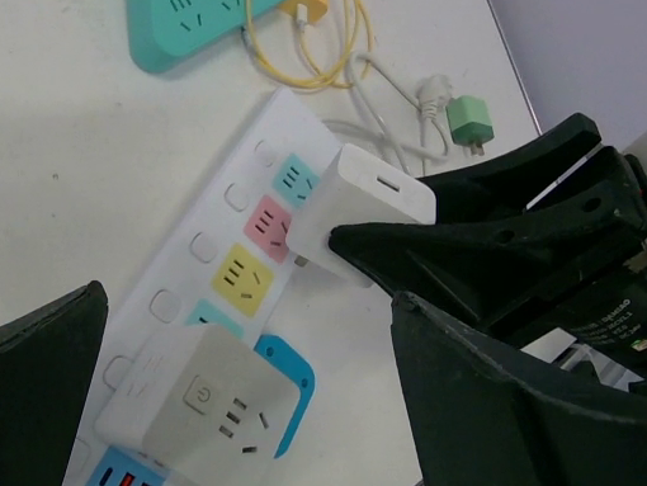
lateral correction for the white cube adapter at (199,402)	Left.
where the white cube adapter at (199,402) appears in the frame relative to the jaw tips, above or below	Below.
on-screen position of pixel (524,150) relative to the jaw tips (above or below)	Above.
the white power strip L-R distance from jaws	Left 2.1 cm.
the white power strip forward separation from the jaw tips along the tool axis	9.2 cm.
